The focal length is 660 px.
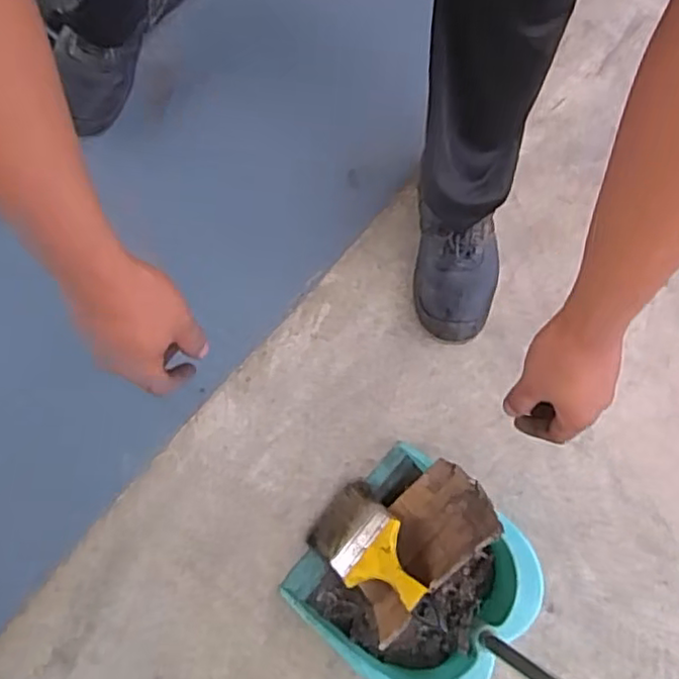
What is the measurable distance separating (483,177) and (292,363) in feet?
1.180

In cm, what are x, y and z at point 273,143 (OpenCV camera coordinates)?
(-10.6, -31.2, 105.4)

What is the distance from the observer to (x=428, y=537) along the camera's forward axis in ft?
2.666

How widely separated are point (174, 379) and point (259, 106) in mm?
669

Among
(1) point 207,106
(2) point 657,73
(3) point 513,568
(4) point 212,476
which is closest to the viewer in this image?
(2) point 657,73

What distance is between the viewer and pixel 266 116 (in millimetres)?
1067

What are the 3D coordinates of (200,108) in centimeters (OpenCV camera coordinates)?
(-22.0, -36.5, 104.5)

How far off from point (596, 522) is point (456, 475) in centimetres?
23.3

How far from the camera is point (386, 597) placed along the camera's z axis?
0.795 metres

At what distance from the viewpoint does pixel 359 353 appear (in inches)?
37.15

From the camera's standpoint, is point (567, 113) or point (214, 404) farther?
point (567, 113)

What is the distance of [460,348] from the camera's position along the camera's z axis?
944 mm

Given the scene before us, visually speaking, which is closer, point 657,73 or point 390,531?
point 657,73

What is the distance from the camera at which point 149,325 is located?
456mm

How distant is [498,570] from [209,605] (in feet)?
1.212

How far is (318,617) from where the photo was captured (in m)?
0.824

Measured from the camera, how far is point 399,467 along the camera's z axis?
89.1 cm

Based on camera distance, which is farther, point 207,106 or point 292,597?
point 207,106

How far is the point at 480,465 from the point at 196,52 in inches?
30.61

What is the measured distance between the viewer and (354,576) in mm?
788

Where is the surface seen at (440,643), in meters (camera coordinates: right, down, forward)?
(0.120, 0.363, 0.791)

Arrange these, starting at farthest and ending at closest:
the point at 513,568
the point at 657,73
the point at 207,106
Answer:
the point at 207,106
the point at 513,568
the point at 657,73

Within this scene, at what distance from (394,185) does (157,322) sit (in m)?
0.635
